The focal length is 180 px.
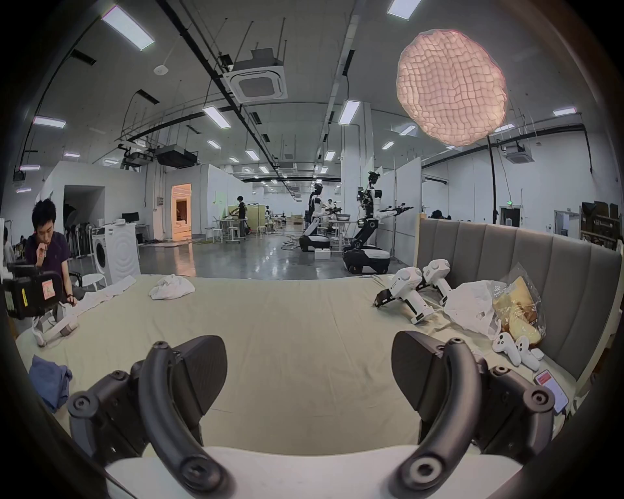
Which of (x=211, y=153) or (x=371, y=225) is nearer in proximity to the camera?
(x=371, y=225)

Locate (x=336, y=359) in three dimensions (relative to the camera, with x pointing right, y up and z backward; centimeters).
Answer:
(6.3, -28.1, -41.9)

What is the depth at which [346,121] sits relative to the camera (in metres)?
4.101

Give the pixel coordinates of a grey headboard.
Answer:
(513, 255)

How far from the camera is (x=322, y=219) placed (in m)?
4.232

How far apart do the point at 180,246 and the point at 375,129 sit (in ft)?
25.706

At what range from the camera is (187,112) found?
3.909 m

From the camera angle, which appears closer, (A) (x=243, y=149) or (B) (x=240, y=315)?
(B) (x=240, y=315)

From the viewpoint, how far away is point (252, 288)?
0.885 meters

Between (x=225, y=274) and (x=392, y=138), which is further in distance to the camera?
(x=392, y=138)

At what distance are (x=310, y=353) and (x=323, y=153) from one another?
7761 millimetres

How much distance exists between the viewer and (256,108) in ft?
16.969

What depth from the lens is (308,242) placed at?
415.8 centimetres

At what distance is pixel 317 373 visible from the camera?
370mm

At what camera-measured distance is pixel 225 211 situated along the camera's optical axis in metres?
6.748

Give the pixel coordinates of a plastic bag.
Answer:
[473, 309]

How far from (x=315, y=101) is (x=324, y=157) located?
2.319 metres

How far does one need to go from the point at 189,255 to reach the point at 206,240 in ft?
6.953

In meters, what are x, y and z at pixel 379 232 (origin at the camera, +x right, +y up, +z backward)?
(1.585, 0.405, -4.152)
